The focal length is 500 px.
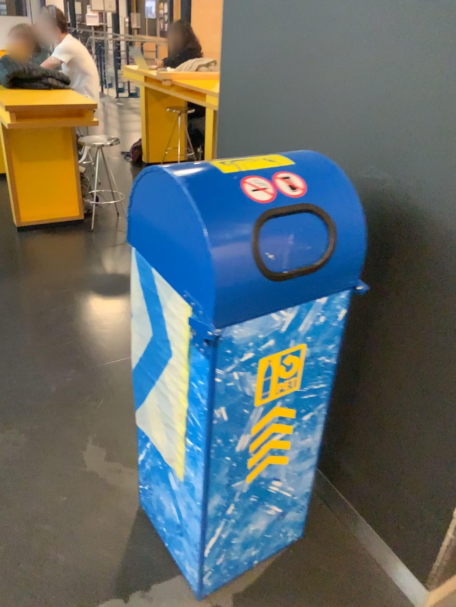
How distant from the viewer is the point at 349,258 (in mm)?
1005

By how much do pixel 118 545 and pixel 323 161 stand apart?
1183 millimetres

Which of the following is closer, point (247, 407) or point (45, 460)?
point (247, 407)

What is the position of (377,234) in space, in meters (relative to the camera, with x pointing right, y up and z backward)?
(0.36, 0.15, -1.19)

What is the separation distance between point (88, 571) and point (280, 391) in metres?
0.77

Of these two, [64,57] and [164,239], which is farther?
[64,57]

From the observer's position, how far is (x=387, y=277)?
3.94ft

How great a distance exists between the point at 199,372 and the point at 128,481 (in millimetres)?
829

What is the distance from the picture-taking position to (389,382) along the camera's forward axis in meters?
1.27

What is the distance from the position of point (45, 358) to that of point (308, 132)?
1.50 m

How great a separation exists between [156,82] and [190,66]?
33cm

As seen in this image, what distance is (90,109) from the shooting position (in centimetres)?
293

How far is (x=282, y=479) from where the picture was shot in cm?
126

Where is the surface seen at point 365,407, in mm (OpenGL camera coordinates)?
(378, -303, -1373)

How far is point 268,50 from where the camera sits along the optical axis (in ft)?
4.74

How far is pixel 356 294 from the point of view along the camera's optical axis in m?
1.09

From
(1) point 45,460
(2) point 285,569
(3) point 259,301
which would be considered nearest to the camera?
(3) point 259,301

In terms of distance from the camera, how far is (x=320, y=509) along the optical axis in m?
1.58

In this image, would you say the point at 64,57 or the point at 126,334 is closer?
the point at 126,334

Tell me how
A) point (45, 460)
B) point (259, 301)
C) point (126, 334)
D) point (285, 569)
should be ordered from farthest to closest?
point (126, 334) > point (45, 460) > point (285, 569) > point (259, 301)

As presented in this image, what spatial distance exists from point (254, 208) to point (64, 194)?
118 inches

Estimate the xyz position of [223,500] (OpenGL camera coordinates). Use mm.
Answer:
(-9, -471, -1164)

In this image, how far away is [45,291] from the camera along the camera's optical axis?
2742mm
